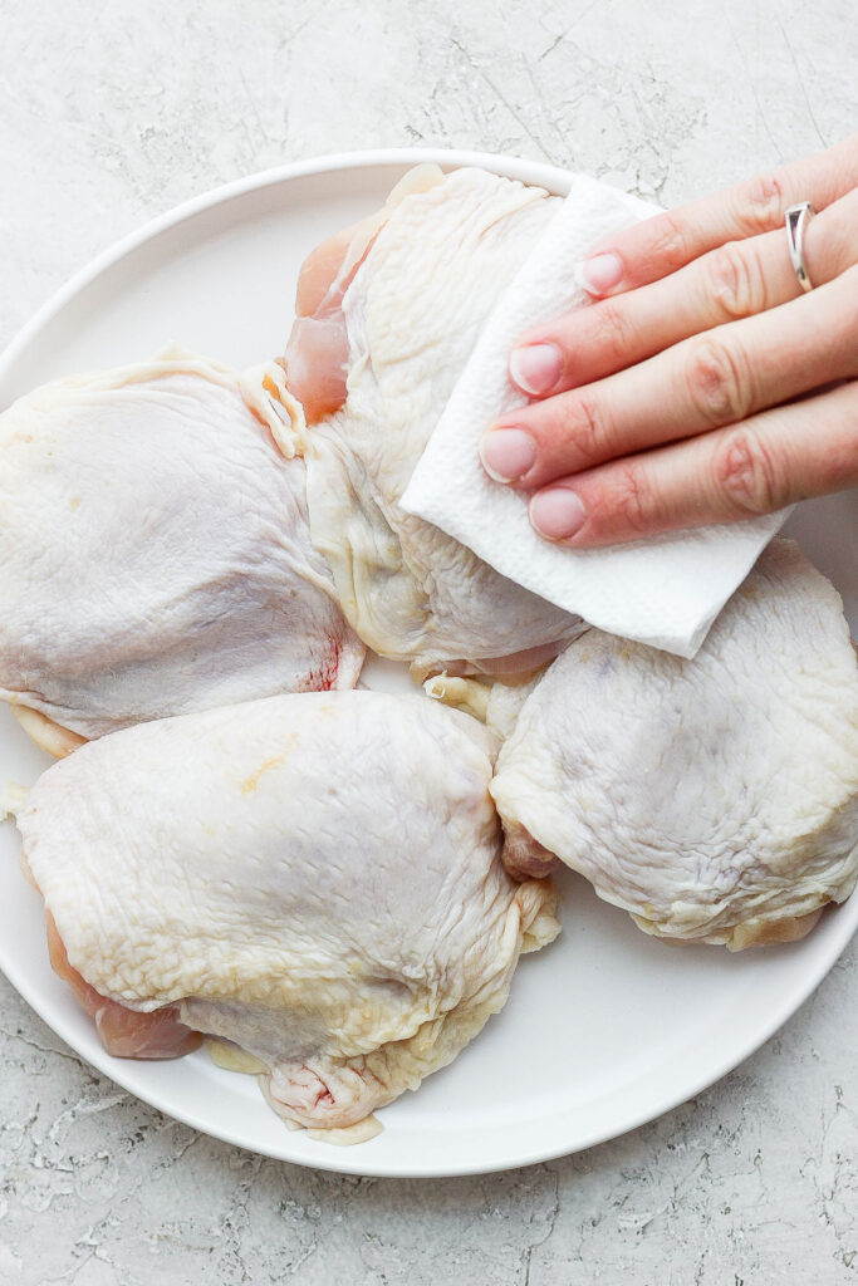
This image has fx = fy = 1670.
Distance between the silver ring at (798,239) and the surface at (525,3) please Around 13.8 cm.
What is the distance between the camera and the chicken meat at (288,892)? Around 39.2 cm.
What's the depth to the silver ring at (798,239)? Around 36.8 cm.
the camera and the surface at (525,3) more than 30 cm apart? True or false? True.
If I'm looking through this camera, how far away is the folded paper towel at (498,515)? Around 37.7 cm.
